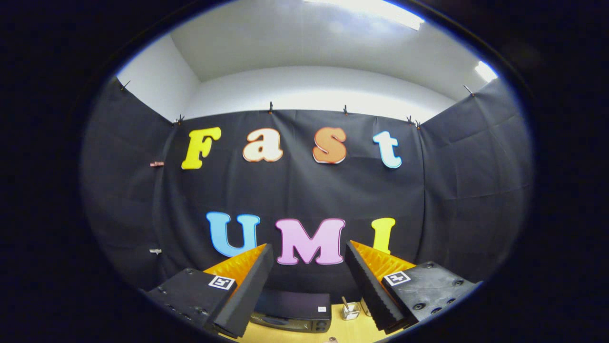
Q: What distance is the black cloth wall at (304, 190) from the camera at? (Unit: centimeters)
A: About 76.3 centimeters.
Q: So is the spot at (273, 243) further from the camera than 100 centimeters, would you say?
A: Nope.
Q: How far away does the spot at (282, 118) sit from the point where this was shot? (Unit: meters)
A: About 0.869 meters.
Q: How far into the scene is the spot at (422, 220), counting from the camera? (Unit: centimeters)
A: About 73.3 centimeters.
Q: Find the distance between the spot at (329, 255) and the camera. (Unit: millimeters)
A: About 673 millimeters.
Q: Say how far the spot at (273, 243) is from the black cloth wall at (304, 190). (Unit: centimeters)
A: About 35.1 centimeters.
